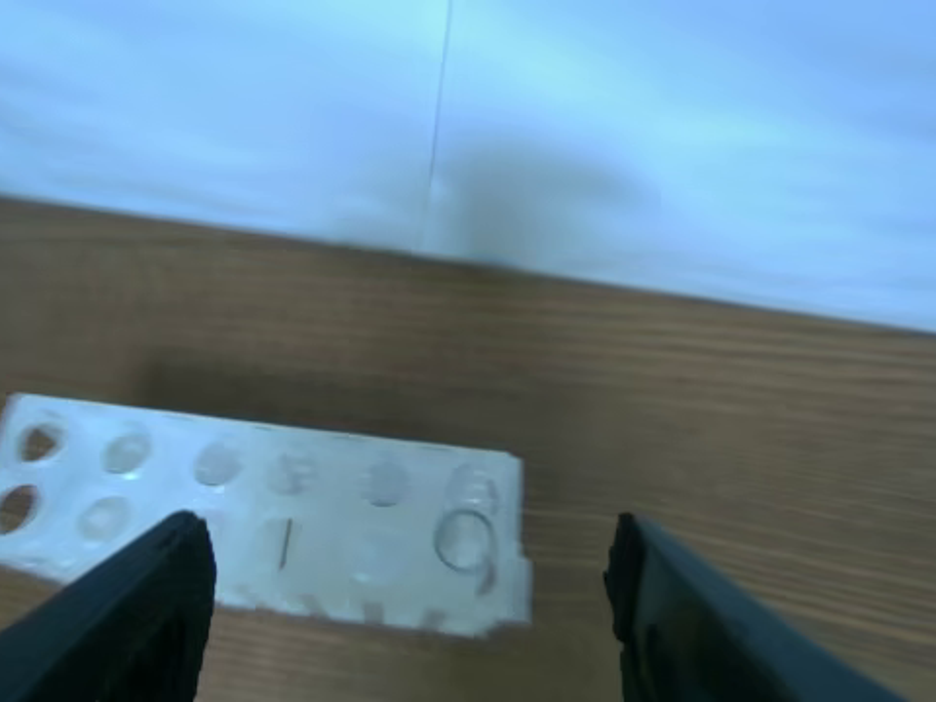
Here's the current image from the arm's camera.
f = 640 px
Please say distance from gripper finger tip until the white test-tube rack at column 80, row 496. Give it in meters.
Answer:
0.161 meters
